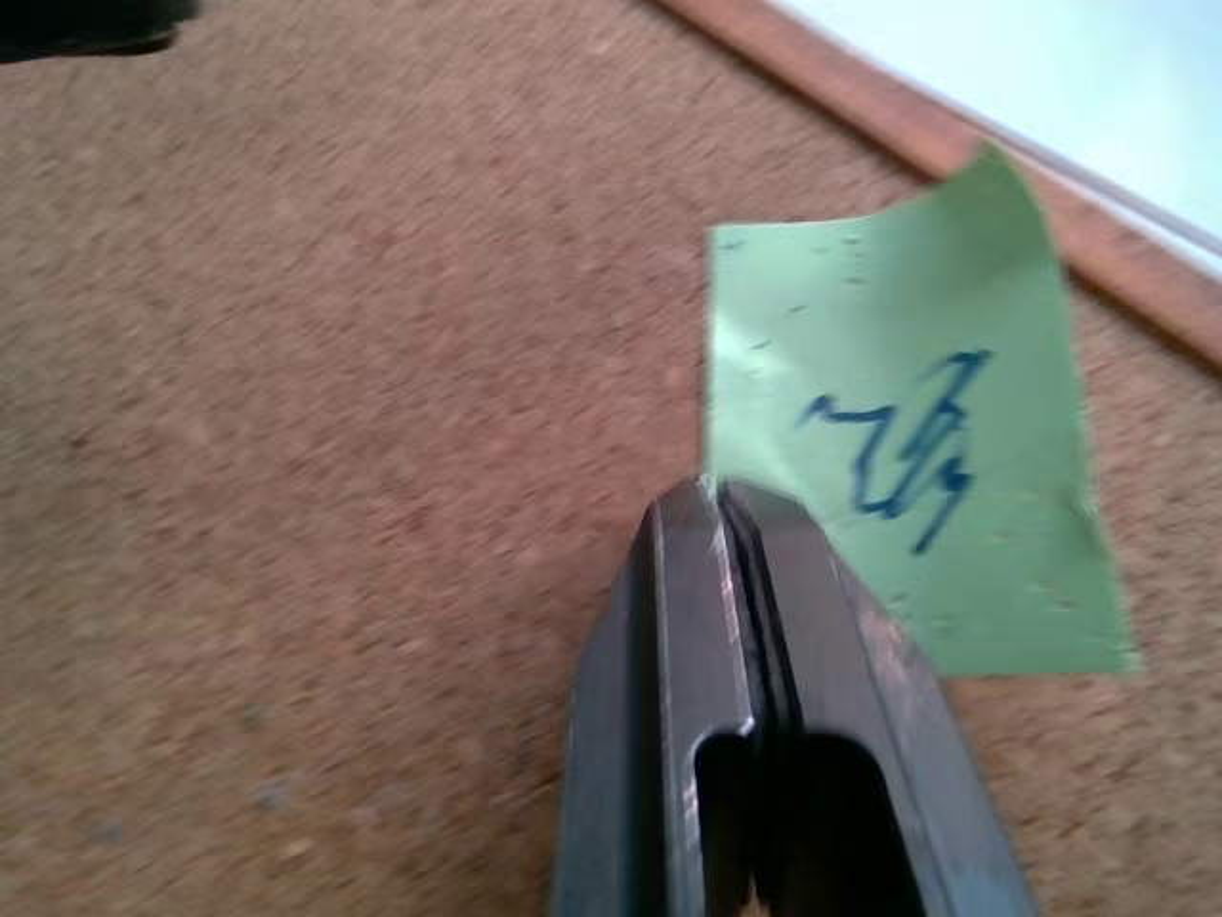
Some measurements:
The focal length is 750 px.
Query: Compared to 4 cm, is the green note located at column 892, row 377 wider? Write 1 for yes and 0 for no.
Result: 1
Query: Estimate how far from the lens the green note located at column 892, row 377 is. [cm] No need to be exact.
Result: ~11 cm
